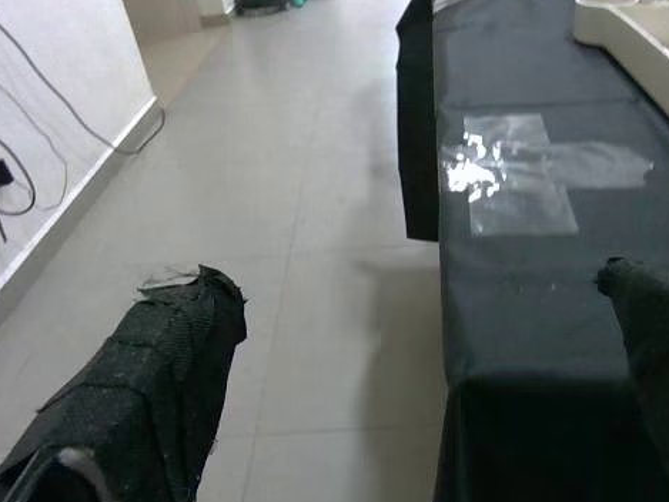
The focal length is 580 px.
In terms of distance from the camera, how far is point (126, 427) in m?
0.066

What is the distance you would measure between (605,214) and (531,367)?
115 millimetres

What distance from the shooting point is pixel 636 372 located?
0.088m

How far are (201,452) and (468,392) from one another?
0.153 metres

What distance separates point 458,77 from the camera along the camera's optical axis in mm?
473

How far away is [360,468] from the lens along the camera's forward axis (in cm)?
99.2

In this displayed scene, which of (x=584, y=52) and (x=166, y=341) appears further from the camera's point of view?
(x=584, y=52)

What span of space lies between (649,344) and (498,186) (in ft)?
0.826

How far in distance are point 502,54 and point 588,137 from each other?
7.00 inches

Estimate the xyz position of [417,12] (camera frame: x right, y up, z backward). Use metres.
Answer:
(0.129, 0.373, -0.886)

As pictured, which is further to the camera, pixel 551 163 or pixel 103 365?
pixel 551 163

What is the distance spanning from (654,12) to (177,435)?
1.673ft

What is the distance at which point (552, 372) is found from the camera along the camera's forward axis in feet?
0.697

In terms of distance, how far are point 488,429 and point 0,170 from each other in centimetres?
152.9

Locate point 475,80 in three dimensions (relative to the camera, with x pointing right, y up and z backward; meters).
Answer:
(0.115, 0.139, -0.461)

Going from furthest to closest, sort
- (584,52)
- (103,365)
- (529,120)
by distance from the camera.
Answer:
(584,52) → (529,120) → (103,365)

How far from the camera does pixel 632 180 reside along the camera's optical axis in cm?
31.0

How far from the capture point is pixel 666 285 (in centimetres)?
8.4

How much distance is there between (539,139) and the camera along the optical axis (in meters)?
0.364

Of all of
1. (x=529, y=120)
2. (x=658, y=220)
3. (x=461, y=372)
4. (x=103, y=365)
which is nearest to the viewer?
(x=103, y=365)

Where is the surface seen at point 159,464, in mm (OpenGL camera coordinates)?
(-21, -26, -73)

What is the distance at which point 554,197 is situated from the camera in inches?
12.14

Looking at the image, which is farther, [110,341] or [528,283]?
[528,283]
